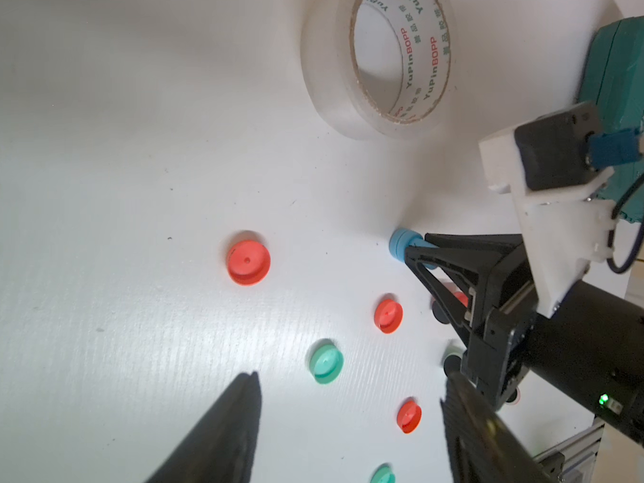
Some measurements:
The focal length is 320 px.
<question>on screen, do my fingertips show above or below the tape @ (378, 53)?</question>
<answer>below</answer>
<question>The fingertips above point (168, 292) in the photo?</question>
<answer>no</answer>
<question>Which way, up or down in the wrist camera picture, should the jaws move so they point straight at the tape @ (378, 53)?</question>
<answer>up</answer>
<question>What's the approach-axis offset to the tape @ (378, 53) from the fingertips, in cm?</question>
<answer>19.5 cm</answer>
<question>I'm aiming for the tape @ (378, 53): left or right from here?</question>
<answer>right</answer>
